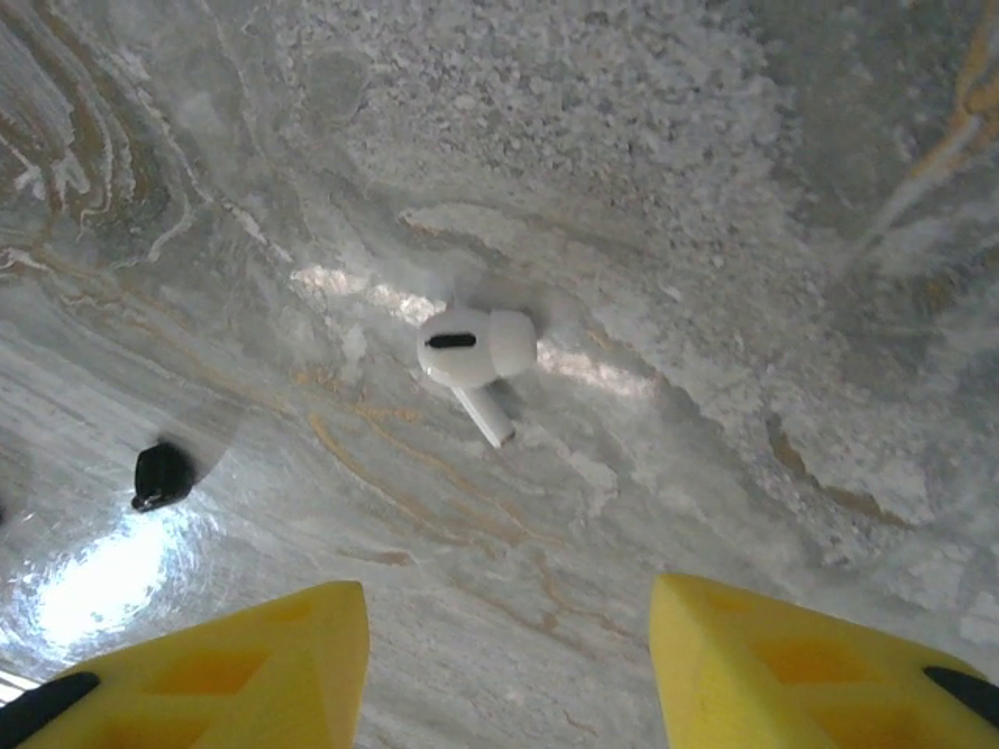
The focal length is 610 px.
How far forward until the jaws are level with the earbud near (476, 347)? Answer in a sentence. Along where the gripper points, the separation between its tips and the earbud near (476, 347) is 1.3 inches.
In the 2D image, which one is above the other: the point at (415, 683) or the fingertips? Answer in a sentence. The fingertips appear above the point at (415, 683) in the 2D image.
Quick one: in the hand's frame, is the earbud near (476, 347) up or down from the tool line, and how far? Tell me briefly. You'd move 1.1 inches up.
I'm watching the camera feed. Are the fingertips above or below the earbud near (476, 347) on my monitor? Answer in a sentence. In the image, the fingertips are below the earbud near (476, 347).
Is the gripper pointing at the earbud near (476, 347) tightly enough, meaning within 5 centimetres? yes
